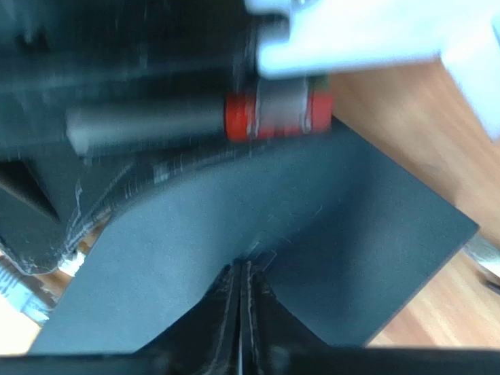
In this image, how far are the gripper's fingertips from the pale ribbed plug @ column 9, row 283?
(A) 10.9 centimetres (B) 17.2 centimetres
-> (A)
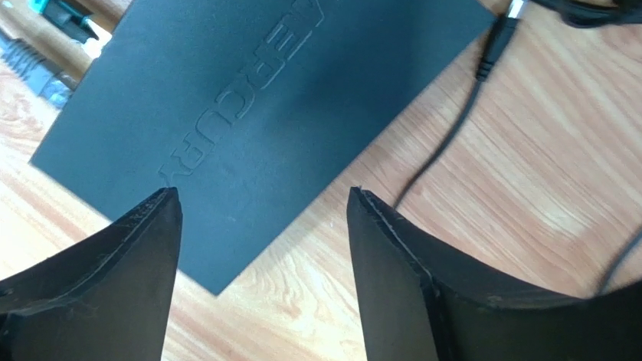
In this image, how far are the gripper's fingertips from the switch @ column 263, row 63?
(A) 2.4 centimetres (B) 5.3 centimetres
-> (B)
